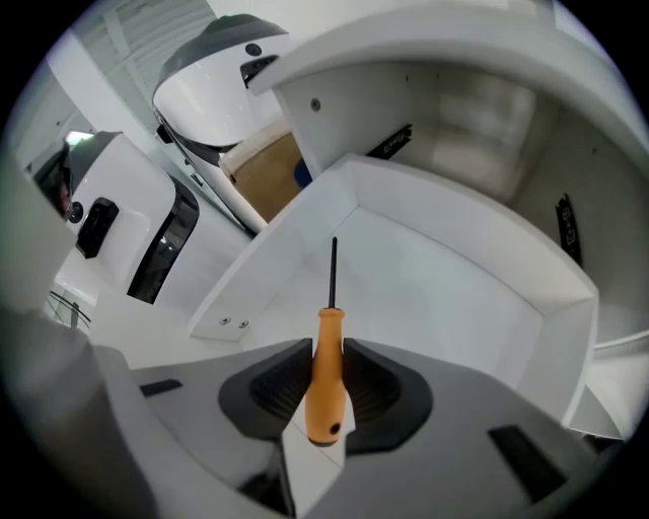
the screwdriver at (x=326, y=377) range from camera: 3.7 inches
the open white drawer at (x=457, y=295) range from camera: 5.4 inches
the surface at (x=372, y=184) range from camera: 6.9 inches
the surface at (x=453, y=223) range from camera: 5.2 inches
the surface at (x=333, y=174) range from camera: 6.8 inches
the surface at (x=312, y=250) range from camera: 8.3 inches
